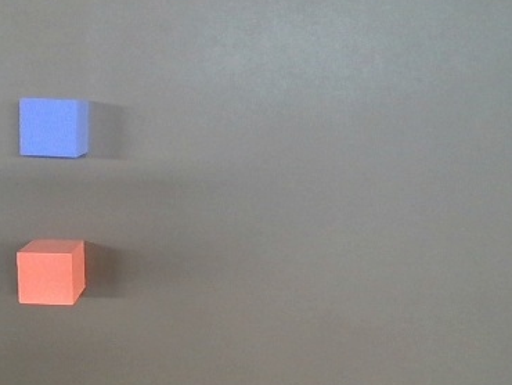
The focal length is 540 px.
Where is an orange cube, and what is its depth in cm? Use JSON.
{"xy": [50, 272], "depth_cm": 59.5}
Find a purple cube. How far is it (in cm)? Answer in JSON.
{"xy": [53, 128], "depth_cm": 55.9}
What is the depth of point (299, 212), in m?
0.635
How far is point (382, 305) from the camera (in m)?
0.655
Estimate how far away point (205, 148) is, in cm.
62.3
